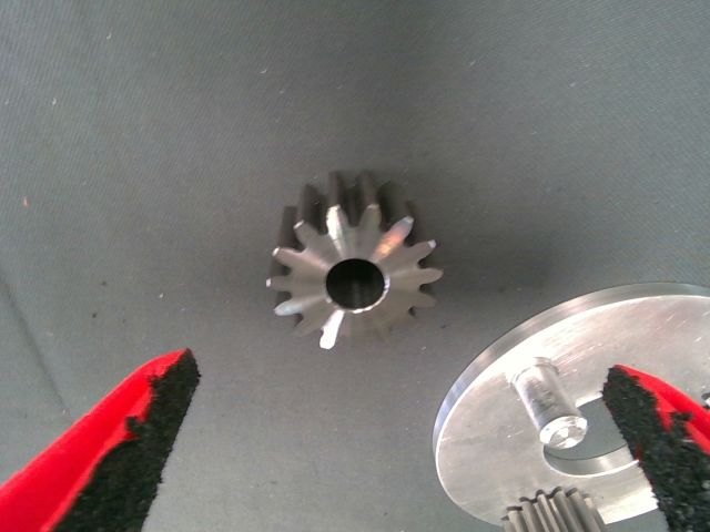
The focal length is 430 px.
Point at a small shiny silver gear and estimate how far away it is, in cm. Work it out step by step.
Location: (351, 274)
Edges: (304, 189), (385, 330)
Size in the image = √((385 - 304)² + (330 - 189)²) = 163 px
True size ≈ 4.2 cm
Depth = focal length · true size / size in the image = 430 · 4.2 / 163 = 11.1 cm
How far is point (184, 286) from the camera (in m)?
0.128
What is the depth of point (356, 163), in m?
0.113
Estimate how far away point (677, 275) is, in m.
0.140
